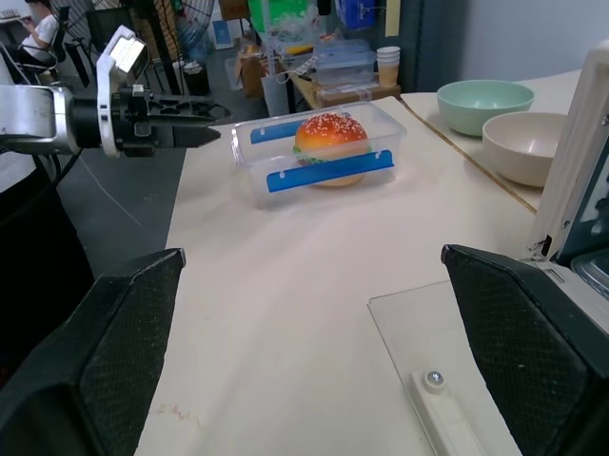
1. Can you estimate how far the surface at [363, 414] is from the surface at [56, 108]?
36.1 centimetres.
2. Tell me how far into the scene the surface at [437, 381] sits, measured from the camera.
23.0 centimetres.
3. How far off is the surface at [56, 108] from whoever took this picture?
33.8 centimetres.
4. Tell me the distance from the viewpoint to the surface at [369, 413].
23.5 centimetres.
